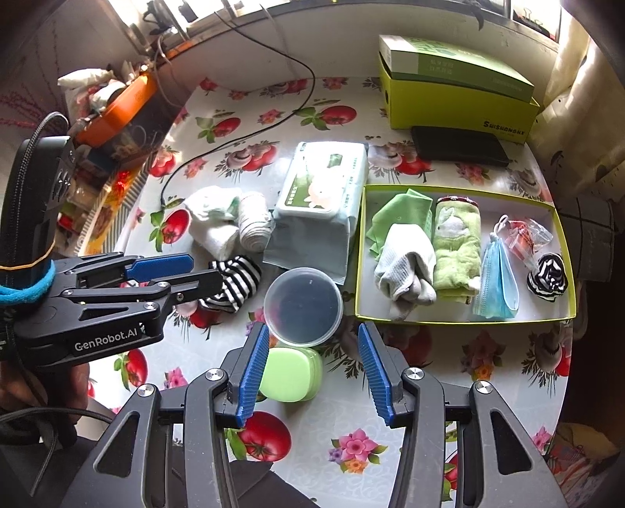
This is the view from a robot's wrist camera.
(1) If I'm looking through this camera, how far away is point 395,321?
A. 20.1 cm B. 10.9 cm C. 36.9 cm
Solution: A.
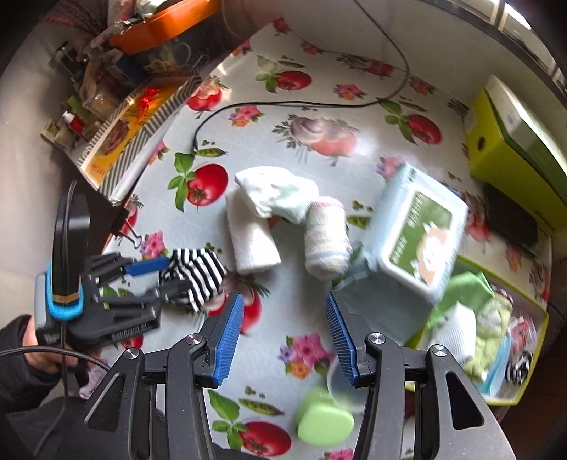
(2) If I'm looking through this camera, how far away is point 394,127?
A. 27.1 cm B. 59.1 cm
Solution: A.
